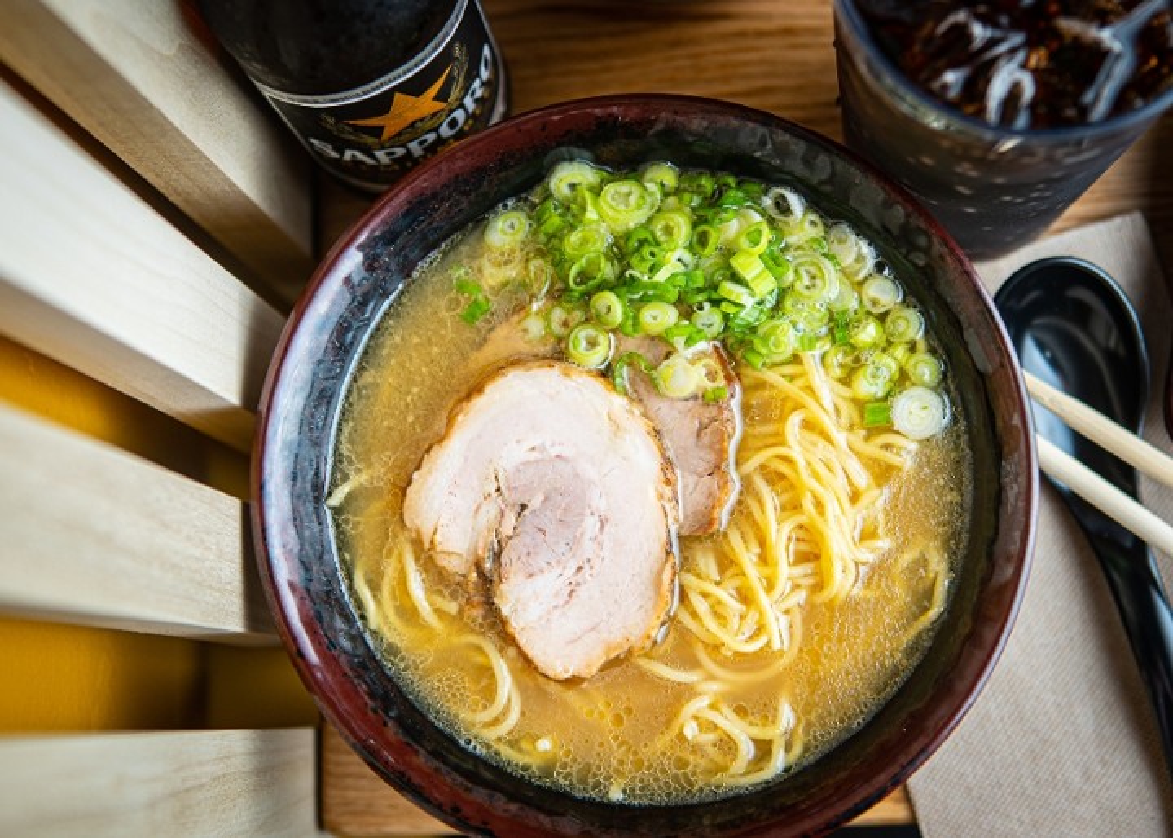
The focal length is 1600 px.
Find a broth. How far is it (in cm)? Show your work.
Location: (675, 680)
Edge pixels: (333, 499), (909, 665)
Apparent span = √((909 - 333)² + (665 - 499)²) = 599 px
Real span ≈ 15.3 cm
Depth = focal length · real span / apparent span = 1600 · 15.3 / 599 = 40.9 cm
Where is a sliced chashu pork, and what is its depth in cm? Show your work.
Location: (554, 514)
Edge pixels: (492, 377), (619, 654)
Apparent span = √((619 - 492)² + (654 - 377)²) = 305 px
Real span ≈ 7.9 cm
Depth = focal length · real span / apparent span = 1600 · 7.9 / 305 = 41.4 cm
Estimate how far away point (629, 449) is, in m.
0.410
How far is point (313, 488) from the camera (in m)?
0.419
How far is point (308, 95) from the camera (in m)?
0.391
